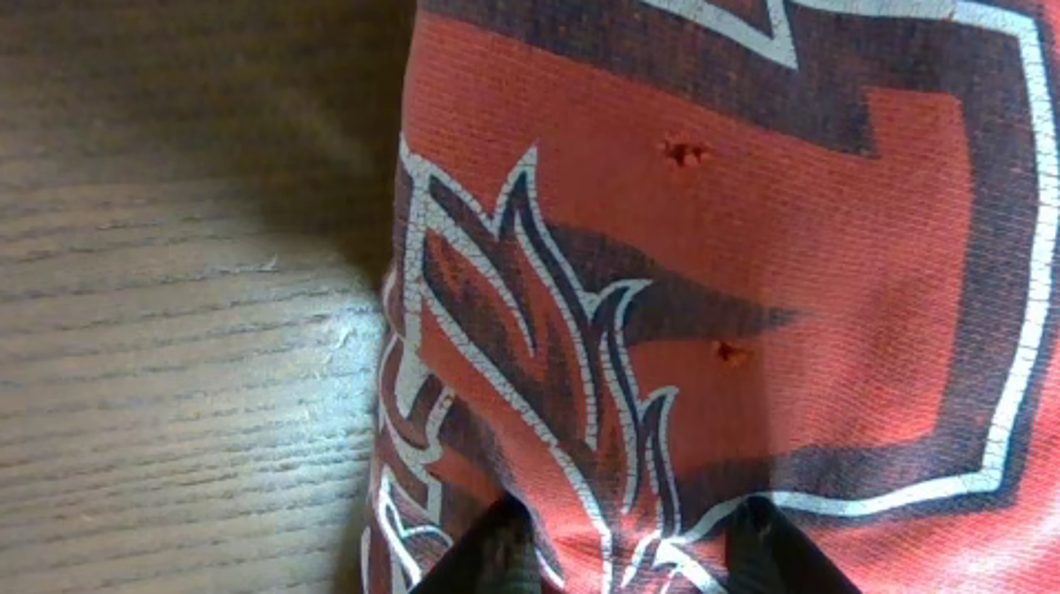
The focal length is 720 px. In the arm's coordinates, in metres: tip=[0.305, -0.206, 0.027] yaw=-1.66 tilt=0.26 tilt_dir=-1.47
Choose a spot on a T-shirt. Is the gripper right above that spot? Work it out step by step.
T-shirt: pixel (868, 193)
Going straight down, the gripper lands at: (627, 535)
Gap right in the image ≈ 0.024 m
Gap up in the image ≈ 0.047 m
Image right, in the arm's axes = (cos(yaw), sin(yaw)) = (cos(-1.66), sin(-1.66)) = (-0.089, -0.996)
Image up, in the arm's axes = (-sin(yaw), cos(yaw)) = (0.996, -0.089)
Move = gap right · image right + gap up · image up = 0.024 · (-0.089, -0.996) + 0.047 · (0.996, -0.089) = (0.045, -0.028) m
Goal = tip + move = (0.305, -0.206) + (0.045, -0.028) = (0.350, -0.234) m
Length of the move = √(0.045² + (-0.028)²) = 0.053 m
Lined up (within 0.02 m)? 0.053 ≥ 0.02, so no
